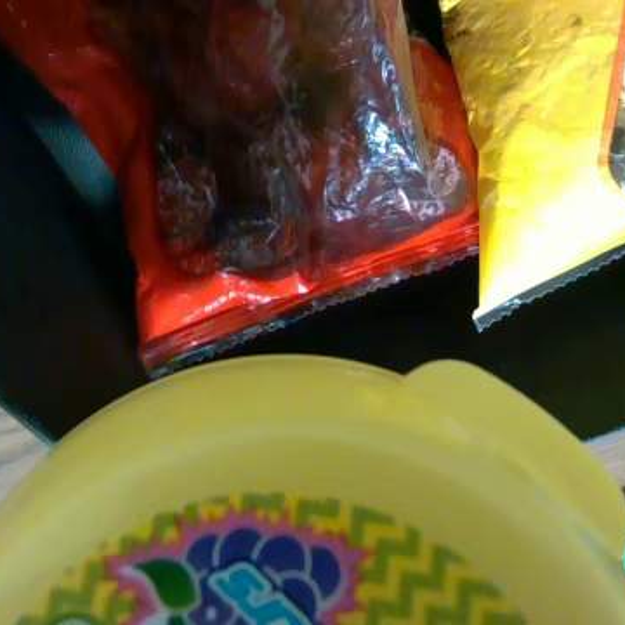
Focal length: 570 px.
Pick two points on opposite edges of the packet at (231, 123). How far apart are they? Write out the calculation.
Physical span ≈ 7.0 cm
Edge pixels: (112, 170), (428, 48)
Span in the image = sqrt((428 - 112)^2 + (170 - 48)^2) = 339 px
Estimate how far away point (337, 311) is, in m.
0.152
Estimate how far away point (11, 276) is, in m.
0.098
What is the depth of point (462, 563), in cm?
6.4
